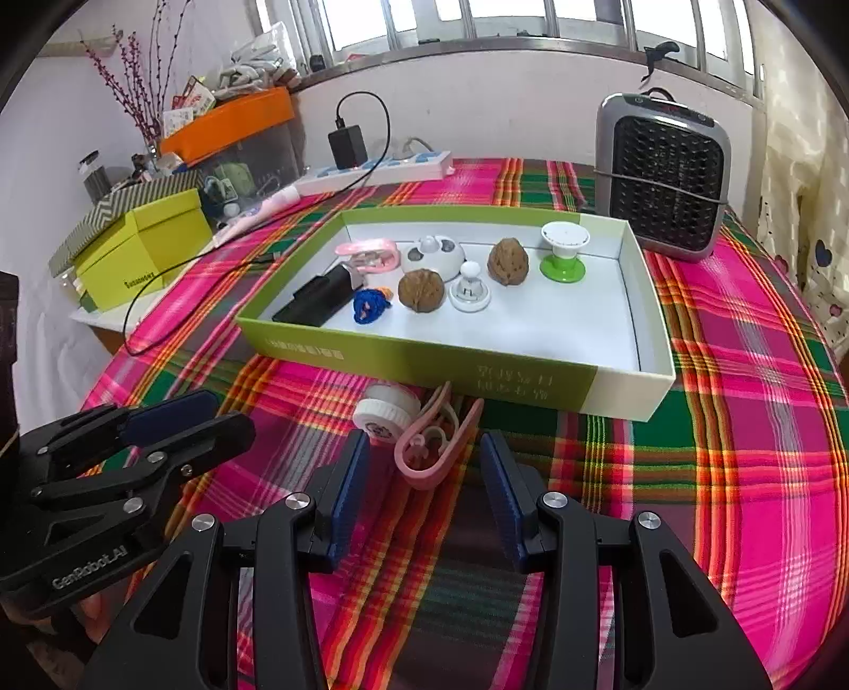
The maximum extent of the pink clip at pixel (370, 255) is roughly 37 mm.
In this image, the depth of the pink clip at pixel (370, 255) is roughly 232 mm.
The straight-line distance between the grey heater at pixel (661, 156) and the pink clip at pixel (370, 255) is 236 mm.
